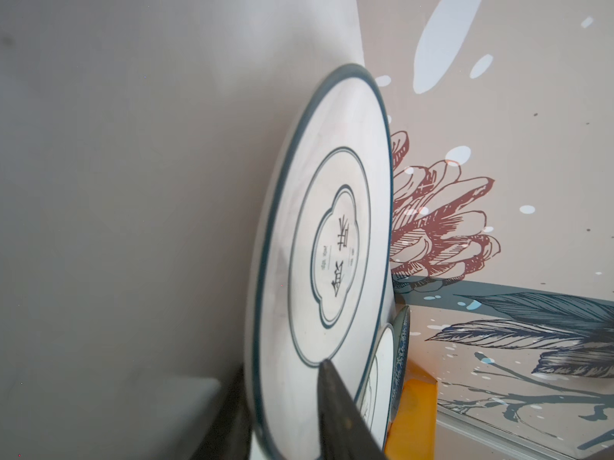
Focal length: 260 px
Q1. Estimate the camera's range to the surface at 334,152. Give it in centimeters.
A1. Somewhere near 12.7 centimeters.

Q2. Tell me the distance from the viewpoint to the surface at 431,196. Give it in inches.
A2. Approximately 10.7 inches.

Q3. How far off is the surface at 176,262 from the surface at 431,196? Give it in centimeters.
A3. It's about 26.2 centimeters.

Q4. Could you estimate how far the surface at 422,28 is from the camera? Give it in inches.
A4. Looks like 6.7 inches.

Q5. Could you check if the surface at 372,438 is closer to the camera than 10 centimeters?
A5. yes

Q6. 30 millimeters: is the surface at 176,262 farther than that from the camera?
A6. yes

